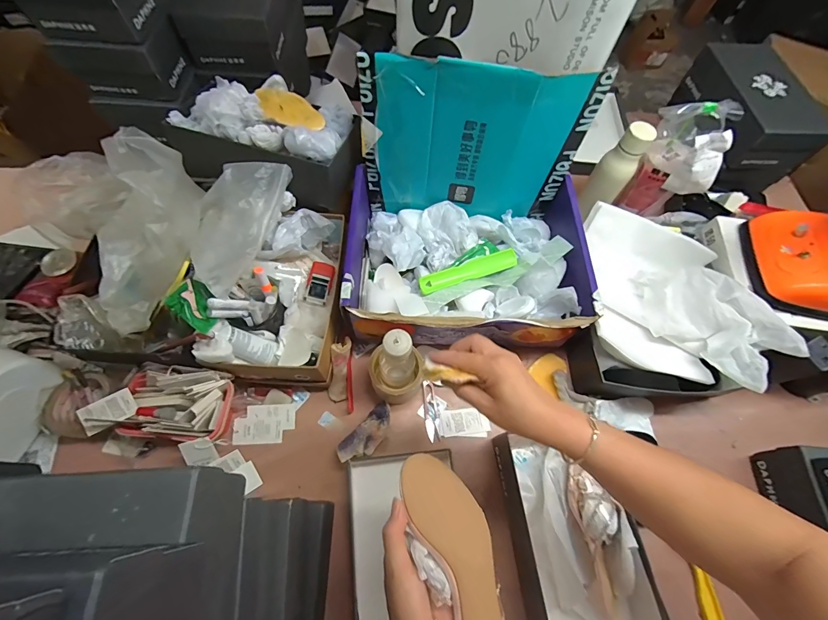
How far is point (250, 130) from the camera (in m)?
0.57
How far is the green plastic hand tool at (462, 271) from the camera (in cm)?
65.6
